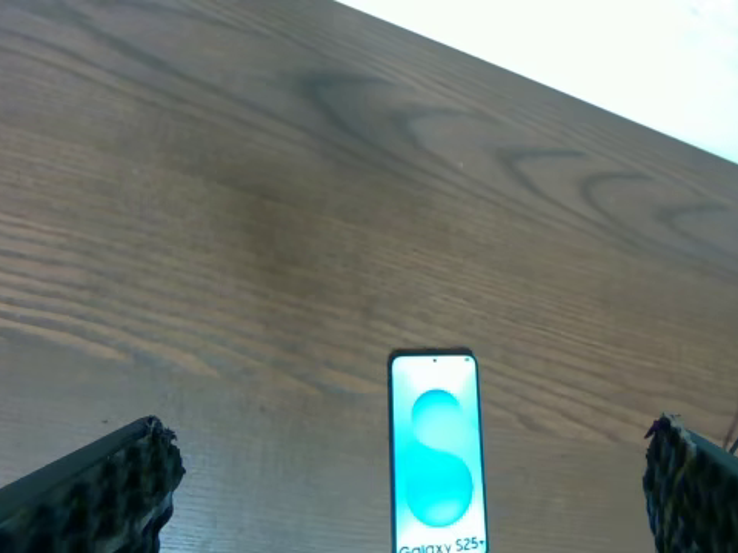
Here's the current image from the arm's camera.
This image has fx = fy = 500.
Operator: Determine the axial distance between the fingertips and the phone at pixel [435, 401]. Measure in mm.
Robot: 239 mm.
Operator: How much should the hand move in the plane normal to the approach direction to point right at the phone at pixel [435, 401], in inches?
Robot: 0.6 in to the right, 7.4 in down.
